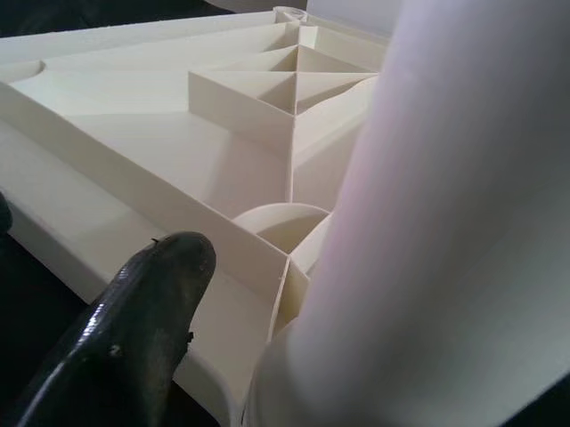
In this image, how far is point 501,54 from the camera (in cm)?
4.3

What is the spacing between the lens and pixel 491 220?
0.202 ft

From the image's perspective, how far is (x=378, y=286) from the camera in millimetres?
67

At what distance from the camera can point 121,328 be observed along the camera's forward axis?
6.0cm

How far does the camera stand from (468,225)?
5.3 cm

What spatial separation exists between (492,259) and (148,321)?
0.192 ft

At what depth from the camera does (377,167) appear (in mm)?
60

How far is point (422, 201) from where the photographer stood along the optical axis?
5.3 centimetres

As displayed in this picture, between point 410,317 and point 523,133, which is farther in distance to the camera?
point 410,317

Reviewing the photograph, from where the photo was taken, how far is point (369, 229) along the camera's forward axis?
0.062 m

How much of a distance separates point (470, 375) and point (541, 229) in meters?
0.037

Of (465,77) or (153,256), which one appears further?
(153,256)

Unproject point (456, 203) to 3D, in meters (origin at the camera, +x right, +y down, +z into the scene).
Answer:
(0.031, -0.001, 0.065)

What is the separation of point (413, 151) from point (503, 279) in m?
0.024

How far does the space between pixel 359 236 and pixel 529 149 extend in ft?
0.096

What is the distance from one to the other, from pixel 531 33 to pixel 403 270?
0.038m

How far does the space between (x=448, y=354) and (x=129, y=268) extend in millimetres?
64

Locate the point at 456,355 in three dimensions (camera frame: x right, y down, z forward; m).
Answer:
(0.031, 0.027, 0.065)

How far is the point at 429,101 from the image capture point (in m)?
0.051

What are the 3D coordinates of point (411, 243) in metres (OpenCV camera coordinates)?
(0.021, 0.006, 0.059)
